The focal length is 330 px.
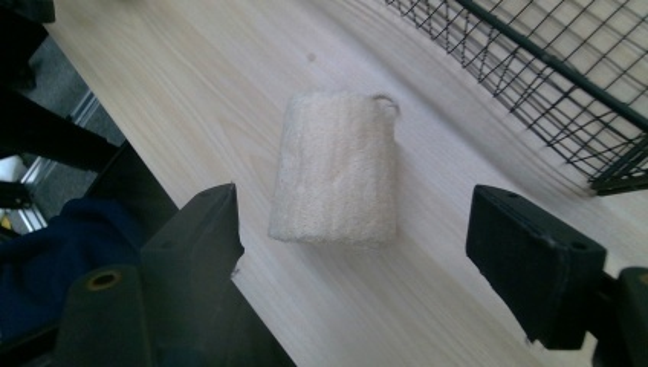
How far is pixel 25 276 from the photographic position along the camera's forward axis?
0.33 metres

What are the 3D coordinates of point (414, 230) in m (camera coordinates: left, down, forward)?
(-0.055, 0.027, 0.197)

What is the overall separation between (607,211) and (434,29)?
0.458 feet

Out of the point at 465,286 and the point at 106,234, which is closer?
the point at 465,286

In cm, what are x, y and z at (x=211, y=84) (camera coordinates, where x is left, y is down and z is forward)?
(8.6, -7.8, 25.8)

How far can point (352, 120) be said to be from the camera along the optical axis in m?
0.16

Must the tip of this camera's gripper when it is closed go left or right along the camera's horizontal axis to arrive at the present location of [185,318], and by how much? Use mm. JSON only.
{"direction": "left", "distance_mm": 37}

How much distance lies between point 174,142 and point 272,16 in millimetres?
123

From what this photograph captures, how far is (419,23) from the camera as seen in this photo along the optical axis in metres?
0.21

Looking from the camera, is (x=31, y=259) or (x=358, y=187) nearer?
(x=358, y=187)

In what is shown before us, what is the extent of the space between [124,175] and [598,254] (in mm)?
433

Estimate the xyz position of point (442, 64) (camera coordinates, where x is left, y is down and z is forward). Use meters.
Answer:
(-0.074, -0.074, 0.203)

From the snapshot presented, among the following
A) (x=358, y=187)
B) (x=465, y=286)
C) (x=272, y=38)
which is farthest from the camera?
(x=272, y=38)

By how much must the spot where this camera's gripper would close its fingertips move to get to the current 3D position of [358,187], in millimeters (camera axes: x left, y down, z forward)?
(-8, -7, 44)

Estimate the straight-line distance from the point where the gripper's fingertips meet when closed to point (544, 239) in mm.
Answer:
57

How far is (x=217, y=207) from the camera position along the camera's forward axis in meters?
0.09

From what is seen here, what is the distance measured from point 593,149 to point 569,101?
0.03m

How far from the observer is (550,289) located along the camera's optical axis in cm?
6.7

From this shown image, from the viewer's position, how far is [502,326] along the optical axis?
0.18m

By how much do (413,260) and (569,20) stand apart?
0.16m

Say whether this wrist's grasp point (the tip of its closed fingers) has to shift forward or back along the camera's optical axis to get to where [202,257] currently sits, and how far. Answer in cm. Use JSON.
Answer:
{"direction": "back", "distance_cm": 4.0}

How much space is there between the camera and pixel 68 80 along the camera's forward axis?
1.20m

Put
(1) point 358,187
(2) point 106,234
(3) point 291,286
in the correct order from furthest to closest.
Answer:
(2) point 106,234, (3) point 291,286, (1) point 358,187

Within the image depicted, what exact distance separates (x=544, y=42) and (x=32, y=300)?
0.44 metres

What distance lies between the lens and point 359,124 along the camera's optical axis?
161 mm

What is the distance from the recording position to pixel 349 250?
0.21m

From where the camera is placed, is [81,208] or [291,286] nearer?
[291,286]
